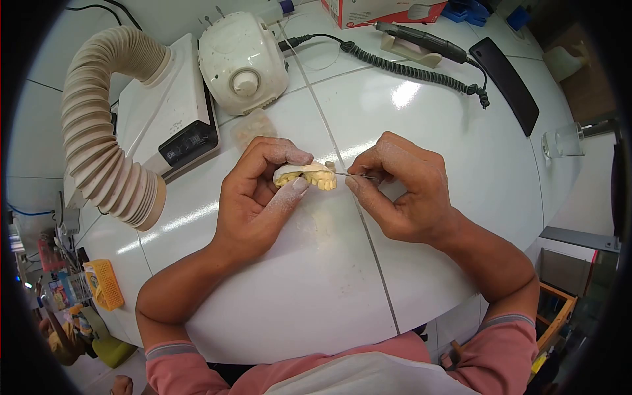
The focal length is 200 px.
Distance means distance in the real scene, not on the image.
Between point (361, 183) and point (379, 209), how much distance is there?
3.0cm

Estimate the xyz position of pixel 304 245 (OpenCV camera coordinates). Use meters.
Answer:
(-0.018, 0.068, 0.249)

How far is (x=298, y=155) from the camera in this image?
18.3 cm

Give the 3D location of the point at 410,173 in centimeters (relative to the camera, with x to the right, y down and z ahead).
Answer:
(7.5, -1.5, 15.2)

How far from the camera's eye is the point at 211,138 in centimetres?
21.6

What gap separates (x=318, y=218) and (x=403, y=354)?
0.756 feet

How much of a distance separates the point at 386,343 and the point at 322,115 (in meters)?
0.348

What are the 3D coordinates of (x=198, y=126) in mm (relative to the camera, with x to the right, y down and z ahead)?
(-138, -74, 194)

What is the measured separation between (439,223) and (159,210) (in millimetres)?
266

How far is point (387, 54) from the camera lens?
0.243 m

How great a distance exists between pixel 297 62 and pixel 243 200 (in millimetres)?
213

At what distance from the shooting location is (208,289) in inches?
9.22

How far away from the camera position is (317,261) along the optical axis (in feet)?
0.819

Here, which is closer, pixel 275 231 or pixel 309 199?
pixel 275 231

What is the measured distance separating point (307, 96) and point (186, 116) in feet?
0.522

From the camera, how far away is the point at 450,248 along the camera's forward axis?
0.613 ft

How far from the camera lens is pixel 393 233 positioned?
0.179 metres

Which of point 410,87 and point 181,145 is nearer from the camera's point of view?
point 181,145

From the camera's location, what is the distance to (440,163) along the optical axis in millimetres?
163

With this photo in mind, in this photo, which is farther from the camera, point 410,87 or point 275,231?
point 410,87

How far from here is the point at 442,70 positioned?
0.230 m
